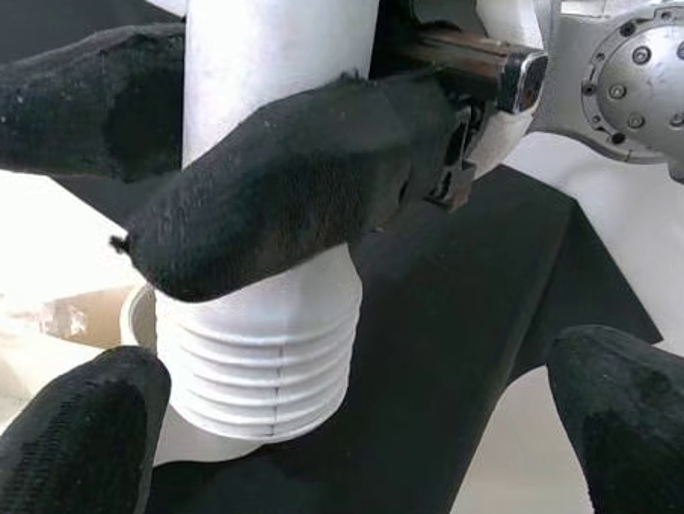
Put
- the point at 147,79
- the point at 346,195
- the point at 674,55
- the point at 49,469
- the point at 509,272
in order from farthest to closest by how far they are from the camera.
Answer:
the point at 509,272 → the point at 674,55 → the point at 147,79 → the point at 346,195 → the point at 49,469

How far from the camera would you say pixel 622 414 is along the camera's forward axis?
0.260 feet

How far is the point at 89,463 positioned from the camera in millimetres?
70

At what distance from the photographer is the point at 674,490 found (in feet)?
0.225

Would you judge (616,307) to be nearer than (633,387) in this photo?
No

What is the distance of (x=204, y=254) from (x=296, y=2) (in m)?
0.046

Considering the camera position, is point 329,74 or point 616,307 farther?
point 616,307

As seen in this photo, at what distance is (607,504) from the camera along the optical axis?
8.0 cm

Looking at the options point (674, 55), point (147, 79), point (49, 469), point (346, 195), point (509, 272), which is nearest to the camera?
point (49, 469)

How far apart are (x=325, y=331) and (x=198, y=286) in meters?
0.063

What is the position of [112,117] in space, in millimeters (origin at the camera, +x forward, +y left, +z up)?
(110, 41, 25)

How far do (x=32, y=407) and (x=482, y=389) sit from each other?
0.200 m

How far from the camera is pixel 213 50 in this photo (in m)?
0.102

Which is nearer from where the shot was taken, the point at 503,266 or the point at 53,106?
the point at 53,106

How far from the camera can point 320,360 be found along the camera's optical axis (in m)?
0.141

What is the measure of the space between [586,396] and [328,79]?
0.201 feet

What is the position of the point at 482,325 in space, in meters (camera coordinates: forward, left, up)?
(0.278, -0.063, -0.031)

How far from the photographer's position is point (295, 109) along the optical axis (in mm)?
84

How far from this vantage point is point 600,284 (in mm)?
363

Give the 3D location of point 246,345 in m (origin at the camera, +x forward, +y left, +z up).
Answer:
(0.130, 0.020, -0.019)

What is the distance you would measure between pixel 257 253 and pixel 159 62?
0.060 meters

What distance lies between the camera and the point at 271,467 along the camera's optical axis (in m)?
0.192
